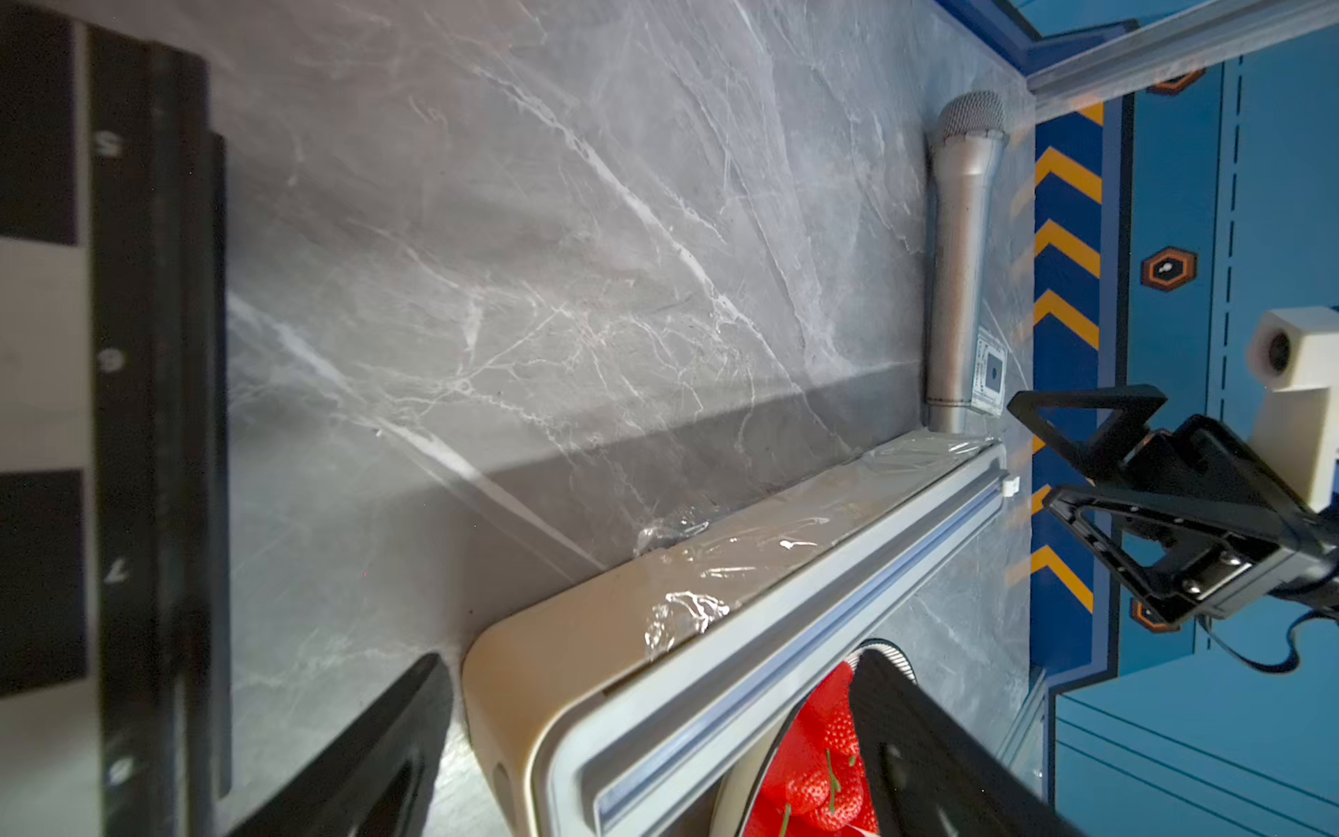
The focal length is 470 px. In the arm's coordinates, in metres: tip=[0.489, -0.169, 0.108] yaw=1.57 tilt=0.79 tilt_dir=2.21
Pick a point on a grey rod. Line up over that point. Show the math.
Grey rod: at (957, 291)
Going straight down, the gripper lands at: (495, 558)
Gap right in the image ≈ 0.346 m
Gap up in the image ≈ 0.127 m
Image right, in the arm's axes = (cos(yaw), sin(yaw)) = (cos(1.57), sin(1.57)) = (0.001, 1.000)
Image up, in the arm's axes = (-sin(yaw), cos(yaw)) = (-1.000, 0.001)
Move = gap right × image right + gap up × image up = 0.346 × (0.001, 1.000) + 0.127 × (-1.000, 0.001) = (-0.127, 0.346) m
Target = tip + move = (0.489, -0.169) + (-0.127, 0.346) = (0.362, 0.177) m
Distance to move = √((-0.127)² + 0.346²) = 0.369 m
Lined up already (within 0.02 m)? 0.369 ≥ 0.02, so no
